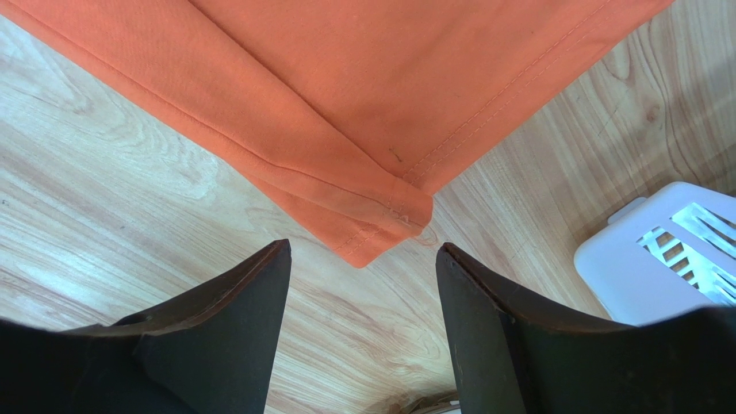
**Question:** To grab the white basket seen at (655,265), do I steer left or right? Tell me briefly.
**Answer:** Right for the white basket seen at (655,265).

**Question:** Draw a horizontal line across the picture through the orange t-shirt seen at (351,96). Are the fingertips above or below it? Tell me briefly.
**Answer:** In the picture, the fingertips are below the orange t-shirt seen at (351,96).

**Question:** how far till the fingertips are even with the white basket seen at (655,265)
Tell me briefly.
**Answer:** Close to 14 mm.

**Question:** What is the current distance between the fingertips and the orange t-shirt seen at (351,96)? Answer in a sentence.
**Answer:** Distance is 69 mm.

